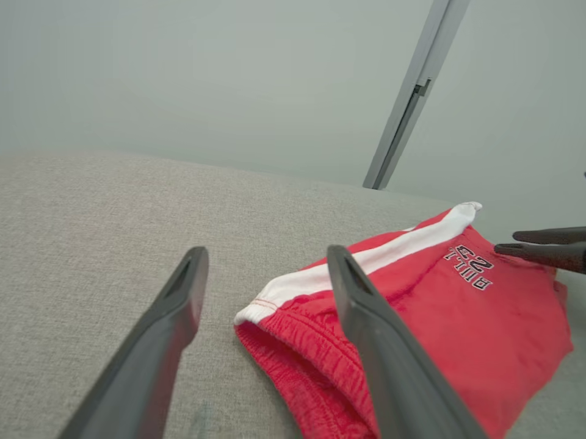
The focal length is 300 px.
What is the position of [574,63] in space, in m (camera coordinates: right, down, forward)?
(0.611, -0.339, 0.661)

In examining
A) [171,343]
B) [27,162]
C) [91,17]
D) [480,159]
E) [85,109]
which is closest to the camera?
[171,343]

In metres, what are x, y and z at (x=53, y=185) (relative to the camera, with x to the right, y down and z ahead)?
(-0.255, -0.037, 0.300)

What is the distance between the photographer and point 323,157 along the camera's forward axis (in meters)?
0.738

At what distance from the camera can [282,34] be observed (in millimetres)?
592

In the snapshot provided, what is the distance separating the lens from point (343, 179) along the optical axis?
2.535 ft

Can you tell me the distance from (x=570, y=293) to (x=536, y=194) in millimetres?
652

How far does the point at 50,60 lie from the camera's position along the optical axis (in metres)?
0.571

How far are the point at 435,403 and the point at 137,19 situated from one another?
0.725 m

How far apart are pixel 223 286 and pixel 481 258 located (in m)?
0.262

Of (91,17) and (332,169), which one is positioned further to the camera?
(332,169)

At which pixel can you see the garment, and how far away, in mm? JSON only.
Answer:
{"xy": [433, 317], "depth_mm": 230}

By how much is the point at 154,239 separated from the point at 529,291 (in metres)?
0.341

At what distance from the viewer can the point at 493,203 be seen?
0.849 m

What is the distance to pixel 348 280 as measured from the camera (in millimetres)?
87

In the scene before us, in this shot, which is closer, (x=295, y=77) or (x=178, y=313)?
(x=178, y=313)

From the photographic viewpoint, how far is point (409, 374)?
0.061 meters

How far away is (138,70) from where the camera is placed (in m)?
0.600
